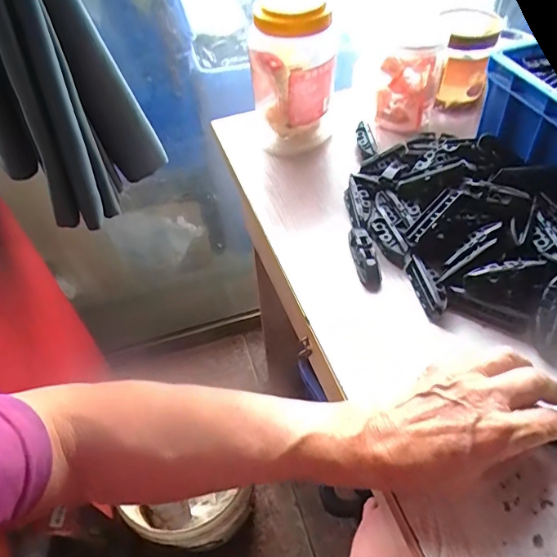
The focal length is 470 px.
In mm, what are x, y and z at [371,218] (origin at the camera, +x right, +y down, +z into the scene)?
(98, -63, 499)

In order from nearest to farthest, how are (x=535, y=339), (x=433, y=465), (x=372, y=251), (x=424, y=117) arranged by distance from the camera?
(x=433, y=465)
(x=535, y=339)
(x=372, y=251)
(x=424, y=117)

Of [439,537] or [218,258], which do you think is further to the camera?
[218,258]

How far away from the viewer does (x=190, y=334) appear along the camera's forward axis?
1.333m

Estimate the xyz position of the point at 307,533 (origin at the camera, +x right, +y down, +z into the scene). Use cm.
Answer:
(6.1, 53.4, 99.1)

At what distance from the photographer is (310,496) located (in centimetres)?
102.7

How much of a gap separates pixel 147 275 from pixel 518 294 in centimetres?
114.1

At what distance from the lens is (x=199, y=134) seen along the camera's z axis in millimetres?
939

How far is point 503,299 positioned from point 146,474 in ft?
1.103

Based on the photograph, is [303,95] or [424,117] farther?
[424,117]

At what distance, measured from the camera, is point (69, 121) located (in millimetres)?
478

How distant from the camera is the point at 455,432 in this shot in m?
0.307

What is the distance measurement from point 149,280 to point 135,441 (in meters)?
1.131

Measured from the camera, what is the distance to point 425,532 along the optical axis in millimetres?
325

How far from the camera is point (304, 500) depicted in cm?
103.1

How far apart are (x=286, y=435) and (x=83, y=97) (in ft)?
1.310

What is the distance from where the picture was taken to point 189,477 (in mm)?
328

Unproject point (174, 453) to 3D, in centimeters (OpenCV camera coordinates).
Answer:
(-7.1, 11.9, 32.3)

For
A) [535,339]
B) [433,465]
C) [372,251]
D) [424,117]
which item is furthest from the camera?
[424,117]

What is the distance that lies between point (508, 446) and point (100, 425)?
0.261m

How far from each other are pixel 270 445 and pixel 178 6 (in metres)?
0.883

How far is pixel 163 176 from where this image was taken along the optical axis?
116.7cm

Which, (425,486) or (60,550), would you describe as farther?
(60,550)
